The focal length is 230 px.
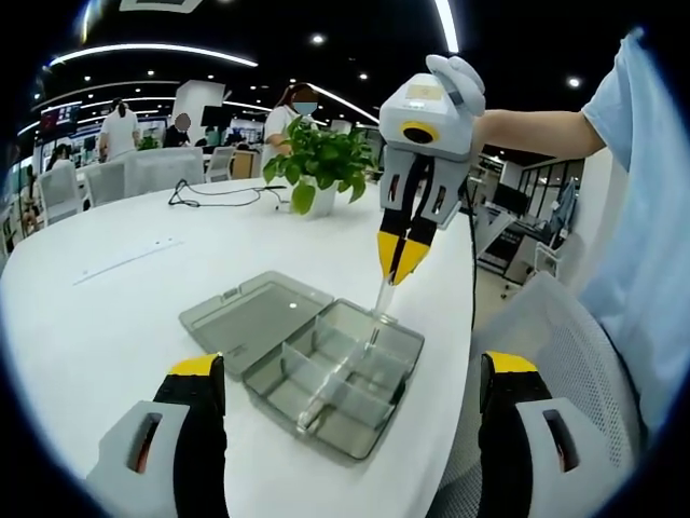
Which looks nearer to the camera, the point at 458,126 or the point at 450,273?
the point at 458,126

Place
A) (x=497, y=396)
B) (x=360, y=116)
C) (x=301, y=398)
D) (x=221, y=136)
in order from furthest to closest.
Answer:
(x=360, y=116) > (x=221, y=136) > (x=301, y=398) > (x=497, y=396)

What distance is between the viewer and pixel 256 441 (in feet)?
0.432

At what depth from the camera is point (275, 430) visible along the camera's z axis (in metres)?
0.149

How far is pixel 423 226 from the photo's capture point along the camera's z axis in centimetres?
18.8

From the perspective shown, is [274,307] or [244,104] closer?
[274,307]

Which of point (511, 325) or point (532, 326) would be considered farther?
point (511, 325)

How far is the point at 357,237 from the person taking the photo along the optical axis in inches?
24.22

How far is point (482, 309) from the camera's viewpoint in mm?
1816

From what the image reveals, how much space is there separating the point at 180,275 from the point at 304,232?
333mm

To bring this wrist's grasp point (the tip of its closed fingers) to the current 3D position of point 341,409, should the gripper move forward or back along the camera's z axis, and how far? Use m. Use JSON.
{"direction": "forward", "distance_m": 0.068}

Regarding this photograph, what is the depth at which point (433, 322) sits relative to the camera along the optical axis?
1.114ft

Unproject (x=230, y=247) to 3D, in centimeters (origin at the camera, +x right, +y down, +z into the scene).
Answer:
(-24.8, -2.0, 42.2)

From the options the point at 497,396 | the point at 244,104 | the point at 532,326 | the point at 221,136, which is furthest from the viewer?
the point at 244,104

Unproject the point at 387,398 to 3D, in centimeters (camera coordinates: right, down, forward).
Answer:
(3.9, 14.7, 20.2)

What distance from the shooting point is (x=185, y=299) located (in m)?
0.259

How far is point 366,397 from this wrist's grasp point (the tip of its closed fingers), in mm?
64

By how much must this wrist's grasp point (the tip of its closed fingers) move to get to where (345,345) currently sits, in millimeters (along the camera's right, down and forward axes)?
(-9, 42, 129)

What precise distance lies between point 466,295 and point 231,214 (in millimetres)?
654

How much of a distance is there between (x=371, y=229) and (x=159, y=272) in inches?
23.23

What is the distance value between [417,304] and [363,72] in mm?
4812

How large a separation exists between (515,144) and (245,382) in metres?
0.387

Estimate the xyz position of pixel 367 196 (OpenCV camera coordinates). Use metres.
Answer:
(0.093, -0.342, 1.253)

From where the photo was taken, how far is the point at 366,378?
22.4 centimetres

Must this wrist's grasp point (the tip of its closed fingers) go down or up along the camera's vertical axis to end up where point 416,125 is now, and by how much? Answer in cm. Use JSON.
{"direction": "up", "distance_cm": 14.8}

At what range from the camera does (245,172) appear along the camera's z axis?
3801mm

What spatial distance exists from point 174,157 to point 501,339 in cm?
134.9
